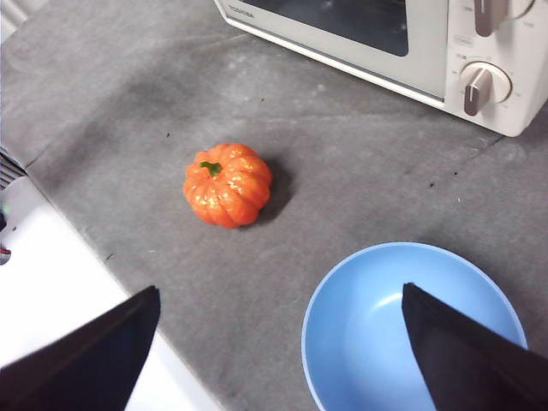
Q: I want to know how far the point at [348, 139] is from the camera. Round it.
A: 38 centimetres.
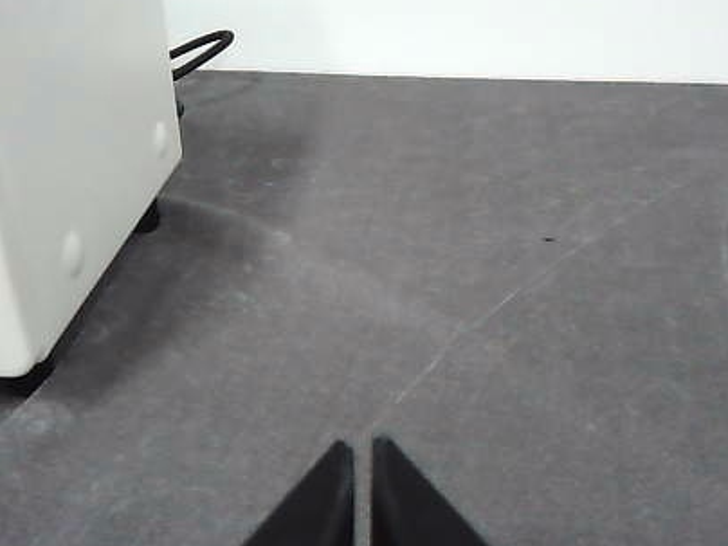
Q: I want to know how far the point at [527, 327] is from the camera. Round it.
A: 38 centimetres.
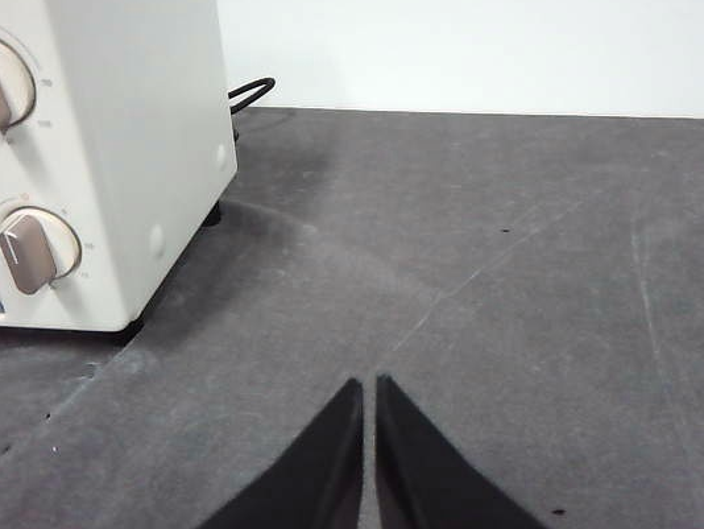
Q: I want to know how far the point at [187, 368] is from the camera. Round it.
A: 32 centimetres.
